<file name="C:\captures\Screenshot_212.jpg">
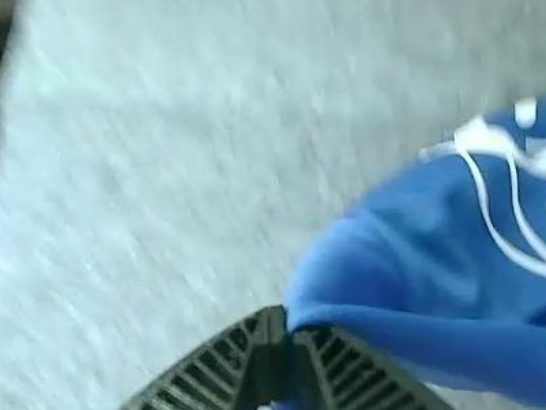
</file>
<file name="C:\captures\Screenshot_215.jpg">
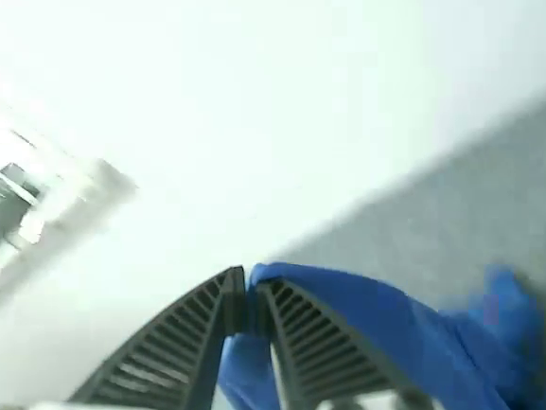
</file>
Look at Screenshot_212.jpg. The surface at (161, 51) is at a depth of 15 inches.
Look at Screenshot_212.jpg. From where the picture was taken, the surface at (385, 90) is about 12 inches away.
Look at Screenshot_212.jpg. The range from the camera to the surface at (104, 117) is 15 inches.
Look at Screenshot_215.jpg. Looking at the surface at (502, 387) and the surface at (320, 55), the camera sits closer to the surface at (502, 387).
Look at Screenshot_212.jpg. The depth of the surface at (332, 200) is 12 inches.
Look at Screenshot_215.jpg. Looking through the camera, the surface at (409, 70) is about 18 inches away.
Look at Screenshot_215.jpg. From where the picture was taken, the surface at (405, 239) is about 20 inches away.
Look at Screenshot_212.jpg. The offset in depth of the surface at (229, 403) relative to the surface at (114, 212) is -11 inches.
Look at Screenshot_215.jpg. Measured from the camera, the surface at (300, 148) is 21 inches away.
